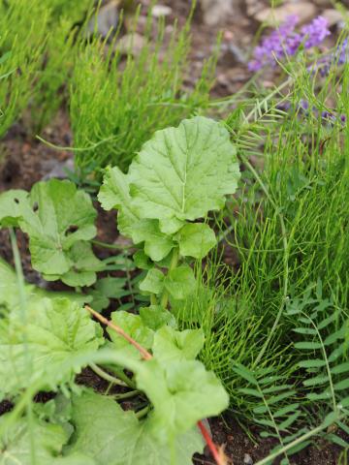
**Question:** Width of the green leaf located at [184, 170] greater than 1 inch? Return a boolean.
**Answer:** true

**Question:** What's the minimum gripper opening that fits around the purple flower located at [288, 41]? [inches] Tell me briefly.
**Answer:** About 1.1 inches.

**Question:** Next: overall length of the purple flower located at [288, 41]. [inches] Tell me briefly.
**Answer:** It comes to about 3.2 inches.

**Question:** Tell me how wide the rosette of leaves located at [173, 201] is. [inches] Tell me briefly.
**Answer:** I'd put it at 3.3 inches.

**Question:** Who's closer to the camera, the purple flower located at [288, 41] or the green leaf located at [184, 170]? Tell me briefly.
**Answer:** The green leaf, it seems.

